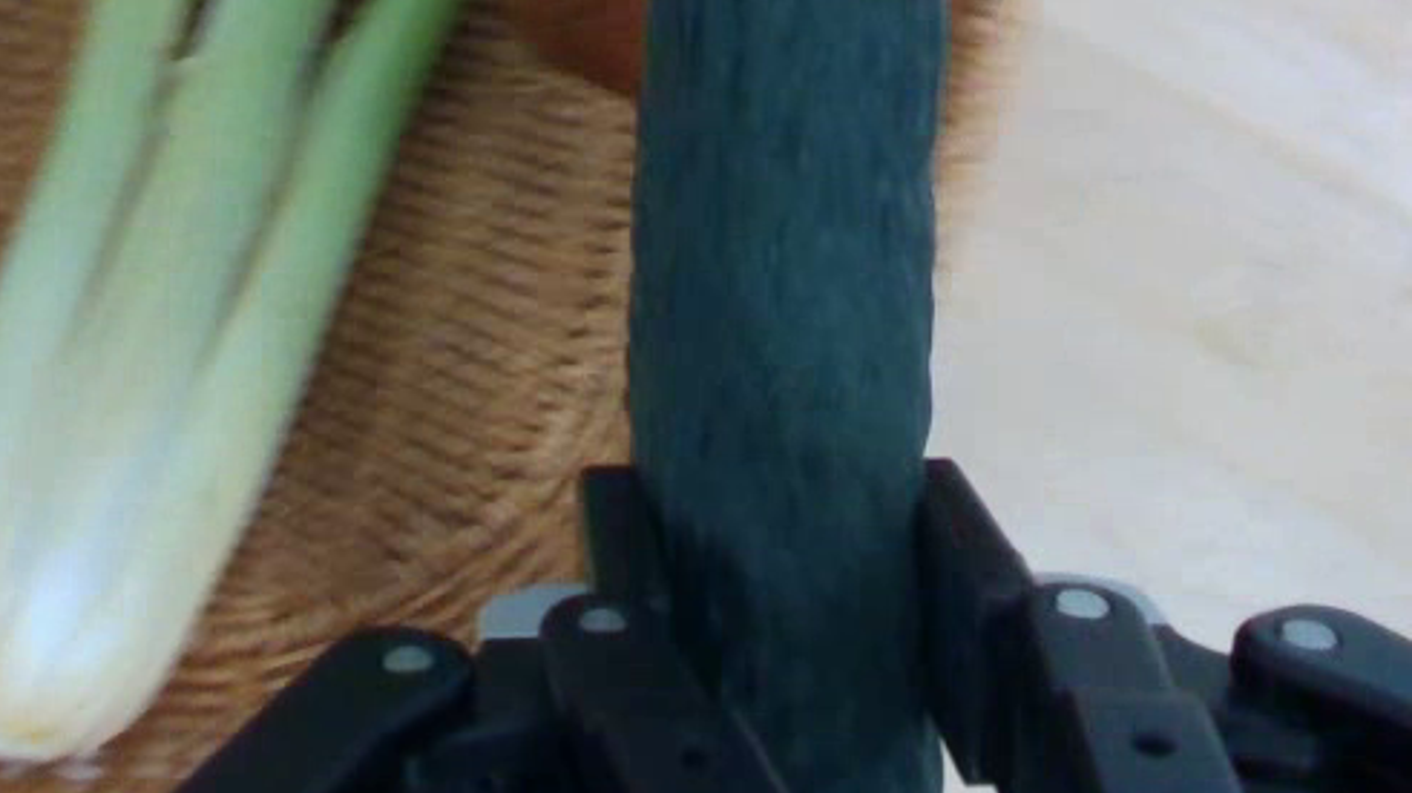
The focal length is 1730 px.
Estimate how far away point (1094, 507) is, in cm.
37.6
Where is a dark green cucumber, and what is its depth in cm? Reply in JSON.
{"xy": [792, 193], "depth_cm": 17.1}
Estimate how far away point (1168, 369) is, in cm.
37.7
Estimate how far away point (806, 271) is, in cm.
17.1
